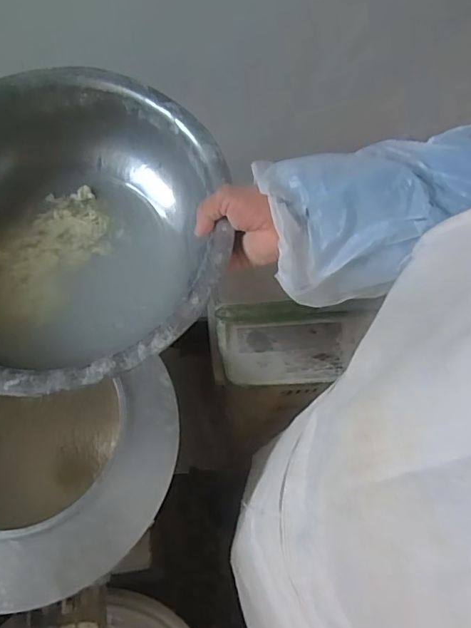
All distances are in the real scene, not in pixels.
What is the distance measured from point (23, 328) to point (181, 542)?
88.8cm

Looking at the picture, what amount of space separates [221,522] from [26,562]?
80.6 centimetres

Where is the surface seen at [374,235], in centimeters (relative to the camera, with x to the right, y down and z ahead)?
(10.7, -6.4, 38.3)

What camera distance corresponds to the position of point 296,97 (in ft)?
2.441

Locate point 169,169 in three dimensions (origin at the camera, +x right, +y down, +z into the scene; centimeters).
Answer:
(-7.3, -15.9, 49.9)

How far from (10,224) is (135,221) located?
0.464ft

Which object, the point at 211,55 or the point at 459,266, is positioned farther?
the point at 211,55

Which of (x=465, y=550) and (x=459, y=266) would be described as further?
(x=459, y=266)

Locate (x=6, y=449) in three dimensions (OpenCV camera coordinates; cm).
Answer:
(-35.4, 20.6, 70.9)

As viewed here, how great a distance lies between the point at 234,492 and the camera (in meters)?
1.258

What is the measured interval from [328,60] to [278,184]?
43.9 cm

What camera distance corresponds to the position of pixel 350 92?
2.473 feet

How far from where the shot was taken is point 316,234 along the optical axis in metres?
0.393

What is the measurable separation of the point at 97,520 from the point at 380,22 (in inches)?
29.85

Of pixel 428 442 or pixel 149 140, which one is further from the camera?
pixel 149 140

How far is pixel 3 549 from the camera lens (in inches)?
18.62

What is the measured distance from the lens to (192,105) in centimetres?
74.2

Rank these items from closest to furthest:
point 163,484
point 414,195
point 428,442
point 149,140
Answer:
point 428,442, point 414,195, point 149,140, point 163,484

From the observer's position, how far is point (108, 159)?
527 mm

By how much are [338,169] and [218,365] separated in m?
0.440

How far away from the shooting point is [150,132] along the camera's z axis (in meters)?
0.489

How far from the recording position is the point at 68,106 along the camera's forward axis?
1.585 feet

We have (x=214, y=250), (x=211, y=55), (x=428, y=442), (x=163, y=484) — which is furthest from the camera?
(x=211, y=55)
